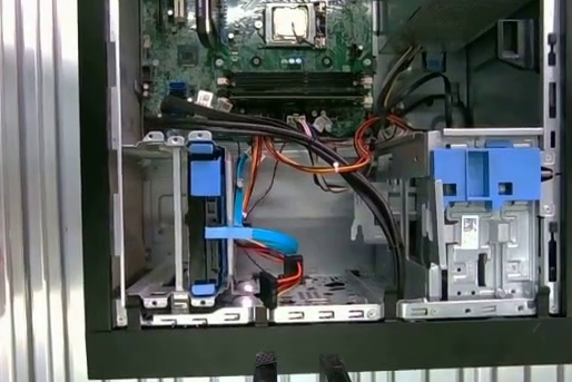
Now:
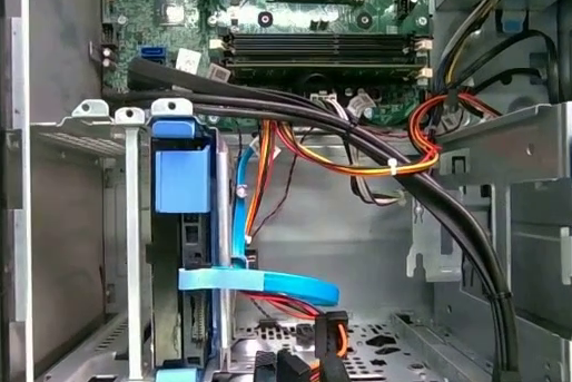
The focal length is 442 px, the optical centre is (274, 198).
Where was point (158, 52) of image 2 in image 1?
[181, 86]
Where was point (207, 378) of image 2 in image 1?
[220, 290]
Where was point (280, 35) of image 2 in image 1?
[267, 73]
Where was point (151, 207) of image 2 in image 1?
[188, 193]
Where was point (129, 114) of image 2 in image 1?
[175, 139]
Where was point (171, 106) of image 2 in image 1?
[199, 135]
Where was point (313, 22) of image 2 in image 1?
[290, 64]
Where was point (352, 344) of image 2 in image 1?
[314, 286]
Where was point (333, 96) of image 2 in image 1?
[302, 117]
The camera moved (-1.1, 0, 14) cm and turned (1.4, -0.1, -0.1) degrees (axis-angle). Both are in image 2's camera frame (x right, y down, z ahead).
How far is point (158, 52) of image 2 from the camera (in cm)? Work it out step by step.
In image 1: (181, 86)
Lens distortion: small
Corrected for the turn = (181, 86) rotated by (-1.4, 0.1, 0.1) degrees = (183, 97)
Shift in y = 97 - 52 = 45 px
Pixels from centre = 97 - 198 = -101 px
Depth = (focal length · move down - pixels from centre · move ahead) / shift = (442 · 0 - (-101) · 14) / 45 = (0 - (-1414)) / 45 = 1414 / 45 = 31.4 cm
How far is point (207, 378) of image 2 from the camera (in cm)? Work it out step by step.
In image 1: (220, 290)
Lens distortion: small
Corrected for the turn = (220, 290) rotated by (-1.4, 0.1, 0.1) degrees = (220, 301)
Shift in y = 301 - 378 = -77 px
Pixels from centre = 301 - 198 = 103 px
Depth = (focal length · move down - pixels from centre · move ahead) / shift = (442 · 0 - 103 · 14) / (-77) = (0 - 1442) / (-77) = -1442 / (-77) = 18.7 cm
